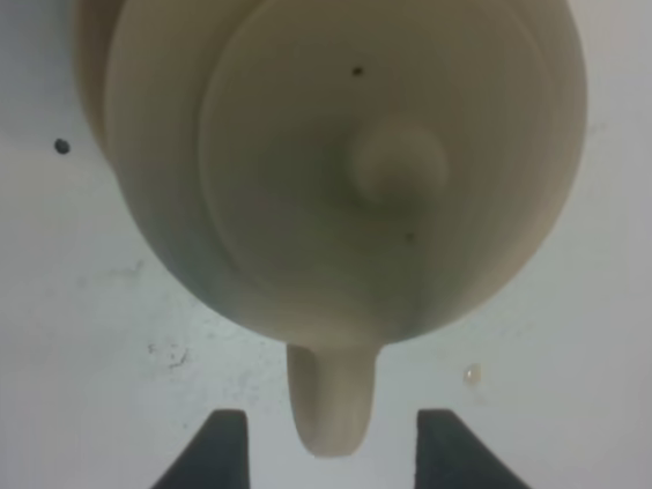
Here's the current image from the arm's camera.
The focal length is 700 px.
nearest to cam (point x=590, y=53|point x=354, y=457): Point x=590, y=53.
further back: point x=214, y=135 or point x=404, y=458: Point x=404, y=458.
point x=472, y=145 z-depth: 11.3 centimeters.
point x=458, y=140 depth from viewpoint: 11.2 centimeters.
